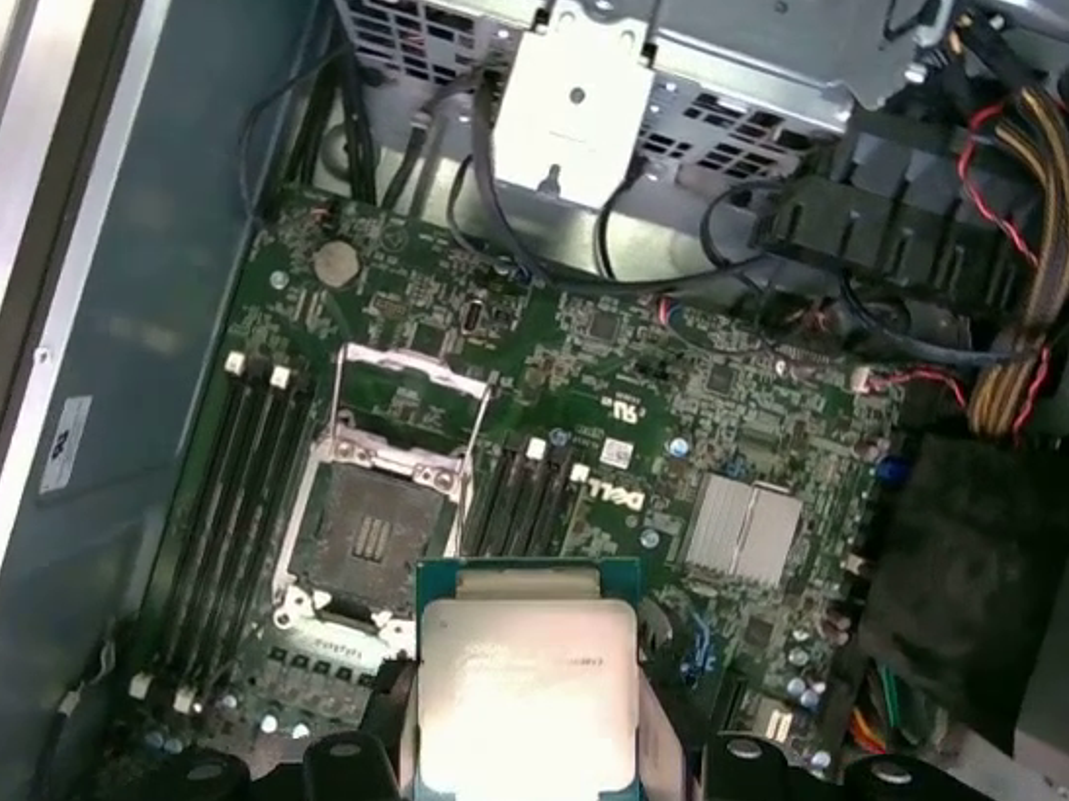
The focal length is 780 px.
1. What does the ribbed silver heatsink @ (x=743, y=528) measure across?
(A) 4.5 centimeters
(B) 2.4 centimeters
(A)
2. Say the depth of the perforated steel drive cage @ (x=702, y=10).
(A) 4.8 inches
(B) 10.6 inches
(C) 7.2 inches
(B)
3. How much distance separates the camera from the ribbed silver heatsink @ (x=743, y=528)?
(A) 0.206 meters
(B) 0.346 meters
(B)
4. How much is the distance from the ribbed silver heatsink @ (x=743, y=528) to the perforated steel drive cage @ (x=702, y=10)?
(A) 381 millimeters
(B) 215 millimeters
(B)
